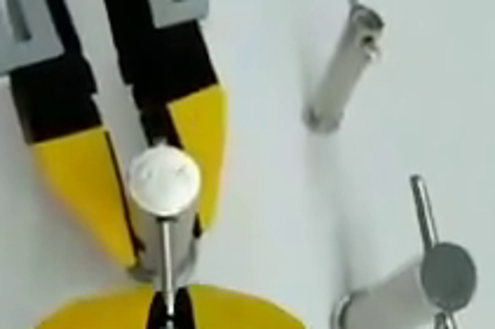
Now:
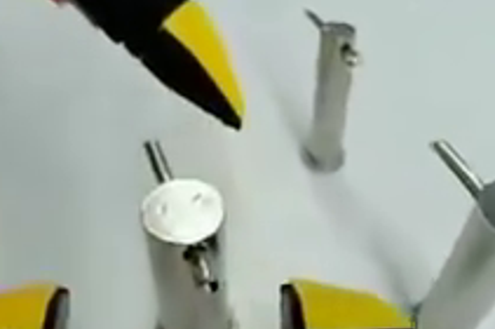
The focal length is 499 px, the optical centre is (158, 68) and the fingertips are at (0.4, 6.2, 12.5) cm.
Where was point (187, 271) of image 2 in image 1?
[157, 229]
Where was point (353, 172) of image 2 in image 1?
[343, 144]
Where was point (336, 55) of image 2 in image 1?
[358, 39]
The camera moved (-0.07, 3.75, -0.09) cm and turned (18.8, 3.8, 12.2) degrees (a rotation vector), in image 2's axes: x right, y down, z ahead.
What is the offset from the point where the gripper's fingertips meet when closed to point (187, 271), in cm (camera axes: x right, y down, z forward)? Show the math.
In image 1: (157, 229)
Lens distortion: large, but it mostly cancels out here
Without the rotation = (157, 229) rotated by (-18.8, -3.8, -12.2) degrees = (181, 438)
Disparity in y = 438 - 271 = 167 px
Pixels from centre = 438 - 68 = 370 px
Depth = (focal length * move down - pixels from centre * move ahead) / disparity = (499 * 3.75 - 370 * (-0.09)) / 167 = (1871.25 - (-33.3)) / 167 = 1904.55 / 167 = 11.4 cm
Right of the camera ≈ 0.7 cm
Down from the camera ≈ 4.9 cm
From the fingertips = (right, down, depth) - fingertips = (0.7, 4.9, 11.4) - (0.4, 6.2, 12.5) = (0.3, -1.3, -1.1) cm
Would closing now pinch that exact spot? maybe
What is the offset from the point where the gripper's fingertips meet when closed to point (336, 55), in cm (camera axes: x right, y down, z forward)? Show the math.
In image 1: (358, 39)
Lens distortion: large, but it mostly cancels out here
Without the rotation = (358, 39) rotated by (-18.8, -3.8, -12.2) degrees = (331, 165)
Disparity in y = 165 - 55 = 110 px
Pixels from centre = 165 - 68 = 97 px
Depth = (focal length * move down - pixels from centre * move ahead) / disparity = (499 * 3.75 - 97 * (-0.09)) / 110 = (1871.25 - (-8.73)) / 110 = 1879.98 / 110 = 17.1 cm
Right of the camera ≈ 6.4 cm
Down from the camera ≈ -0.5 cm
From the fingertips = (right, down, depth) - fingertips = (6.4, -0.5, 17.1) - (0.4, 6.2, 12.5) = (6.0, -6.7, 4.6) cm
Would closing now pinch that exact spot? no
